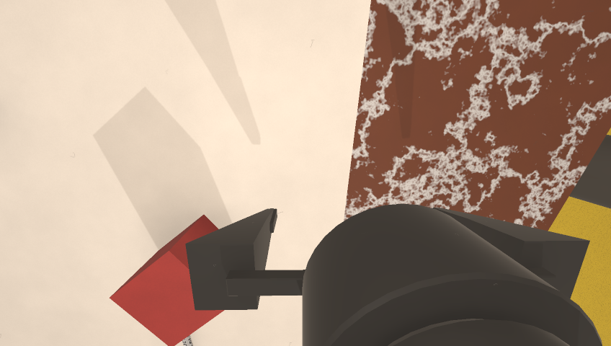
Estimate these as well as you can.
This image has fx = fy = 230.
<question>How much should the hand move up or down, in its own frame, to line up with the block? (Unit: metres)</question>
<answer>You need 0.039 m down.</answer>
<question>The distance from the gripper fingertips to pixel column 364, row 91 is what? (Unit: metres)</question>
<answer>Approximately 0.087 m.</answer>
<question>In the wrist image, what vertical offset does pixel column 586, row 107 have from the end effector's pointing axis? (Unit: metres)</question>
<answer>Moving 0.071 m up aligns it.</answer>
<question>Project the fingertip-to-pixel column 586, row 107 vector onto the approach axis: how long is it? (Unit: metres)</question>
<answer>Estimated 0.031 m.</answer>
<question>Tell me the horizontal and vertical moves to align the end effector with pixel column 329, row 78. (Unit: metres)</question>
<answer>Move the gripper 0.016 m left and 0.091 m up.</answer>
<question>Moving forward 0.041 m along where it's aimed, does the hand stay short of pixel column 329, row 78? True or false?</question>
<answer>false</answer>
